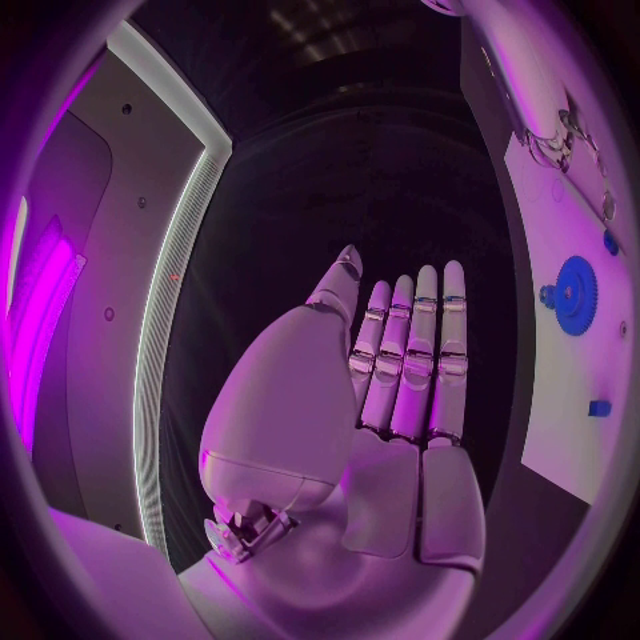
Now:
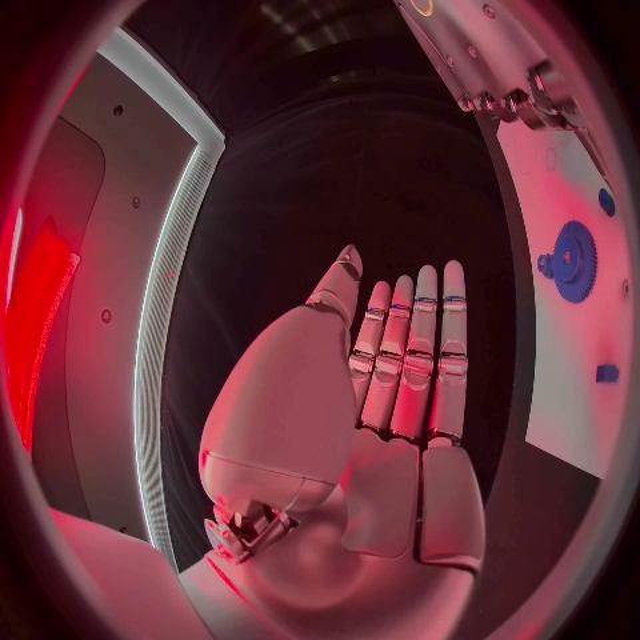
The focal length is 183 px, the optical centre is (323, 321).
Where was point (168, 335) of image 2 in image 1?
[170, 336]
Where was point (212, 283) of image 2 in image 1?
[216, 287]
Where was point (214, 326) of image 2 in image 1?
[217, 330]
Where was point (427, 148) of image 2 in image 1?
[432, 163]
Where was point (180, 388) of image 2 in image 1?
[181, 390]
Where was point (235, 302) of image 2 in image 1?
[239, 307]
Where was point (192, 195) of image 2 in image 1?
[198, 198]
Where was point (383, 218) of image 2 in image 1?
[388, 231]
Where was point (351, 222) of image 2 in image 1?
[356, 234]
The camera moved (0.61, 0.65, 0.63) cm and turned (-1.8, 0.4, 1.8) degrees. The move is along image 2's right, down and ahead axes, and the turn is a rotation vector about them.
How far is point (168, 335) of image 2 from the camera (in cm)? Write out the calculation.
In image 1: (170, 336)
Lens distortion: too large to triangulate
Estimated depth ≈ 102.7 cm
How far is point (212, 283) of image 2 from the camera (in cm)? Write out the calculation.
In image 1: (216, 287)
Lens distortion: too large to triangulate
Estimated depth ≈ 78.7 cm
